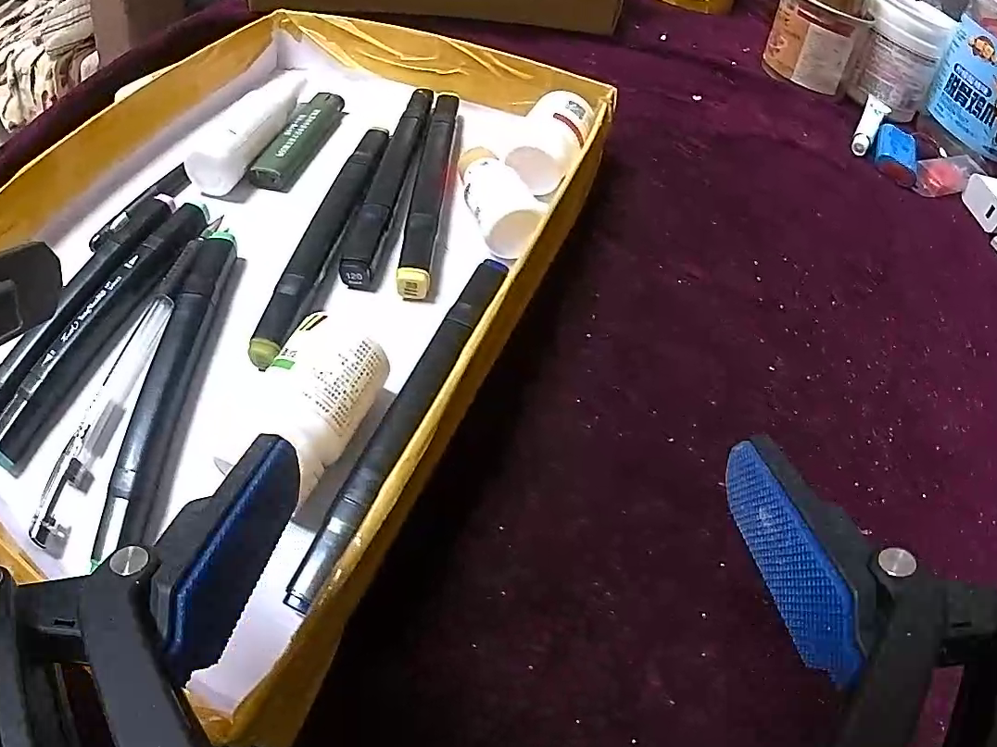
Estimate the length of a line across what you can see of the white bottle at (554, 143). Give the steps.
True size ~ 3.0 cm
Edges: (523, 122), (575, 157)
Apparent size = sqrt((575 - 523)**2 + (157 - 122)**2) = 63 px
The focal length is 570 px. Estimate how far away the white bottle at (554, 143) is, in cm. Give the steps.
Distance from the camera = focal length * true size / apparent size = 570 * 3.0 / 63 = 27.1 cm
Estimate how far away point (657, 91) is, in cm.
37.4
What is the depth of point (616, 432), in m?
0.196
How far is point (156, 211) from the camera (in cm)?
22.2
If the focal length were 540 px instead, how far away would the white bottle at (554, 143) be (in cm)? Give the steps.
Distance from the camera = focal length * true size / apparent size = 540 * 3.0 / 63 = 25.7 cm
